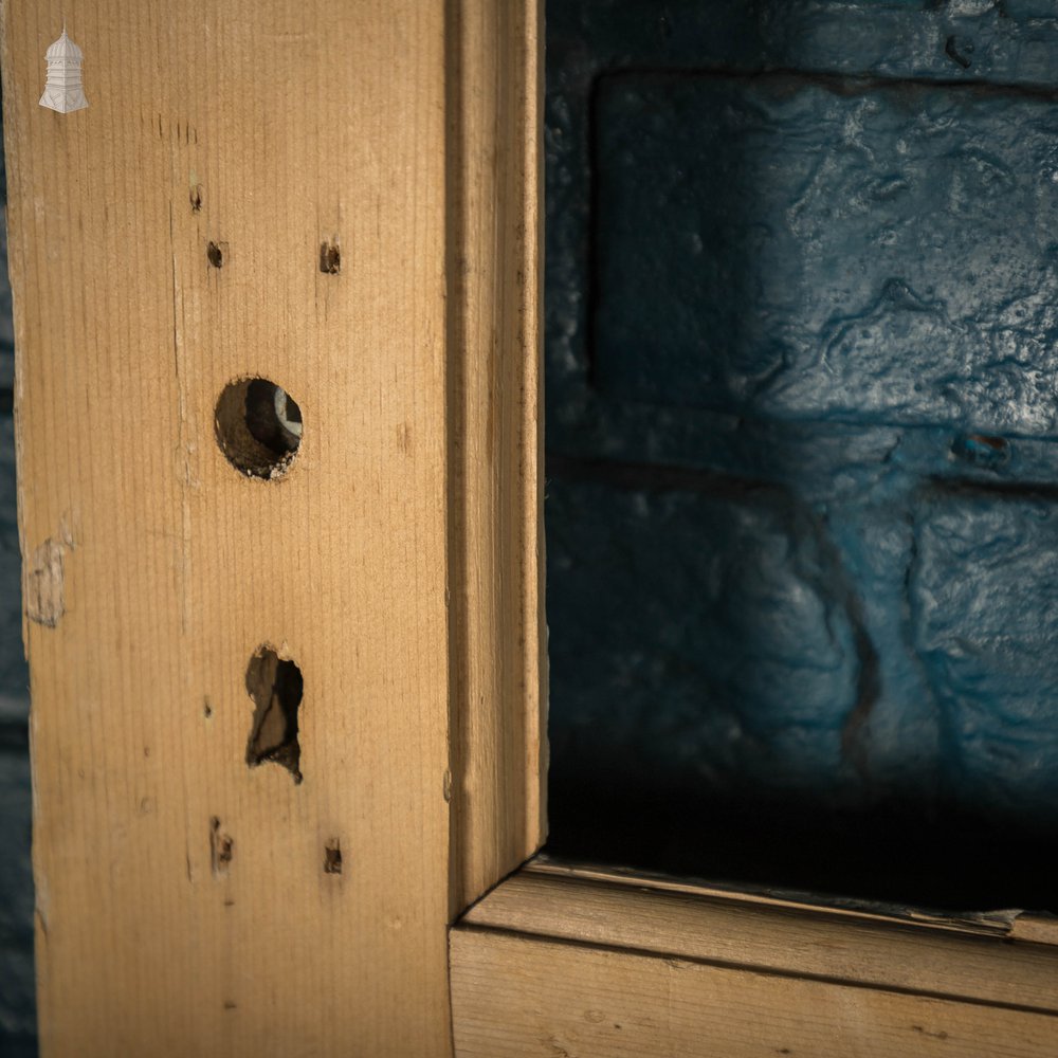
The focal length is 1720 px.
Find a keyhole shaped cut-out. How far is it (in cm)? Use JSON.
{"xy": [274, 711], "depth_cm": 40.1}
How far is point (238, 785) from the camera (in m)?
0.399
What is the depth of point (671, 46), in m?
0.476
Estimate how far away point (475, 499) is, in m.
0.385
